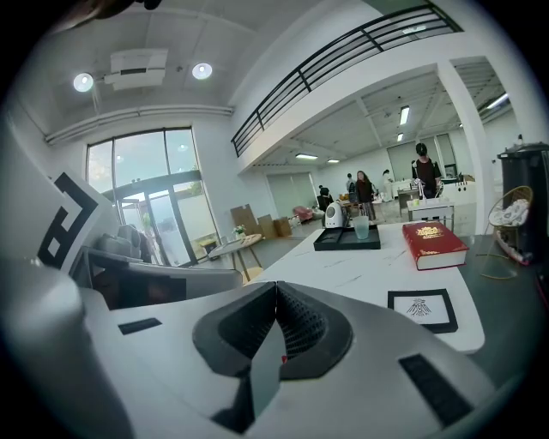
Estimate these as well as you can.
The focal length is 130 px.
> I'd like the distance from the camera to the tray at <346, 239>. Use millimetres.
623 millimetres
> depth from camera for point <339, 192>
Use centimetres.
585.0 centimetres
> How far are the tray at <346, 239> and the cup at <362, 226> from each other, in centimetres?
11.5 centimetres
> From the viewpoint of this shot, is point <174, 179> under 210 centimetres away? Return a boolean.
False
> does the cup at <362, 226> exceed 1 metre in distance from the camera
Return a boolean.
False
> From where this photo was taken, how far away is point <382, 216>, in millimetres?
3388 millimetres
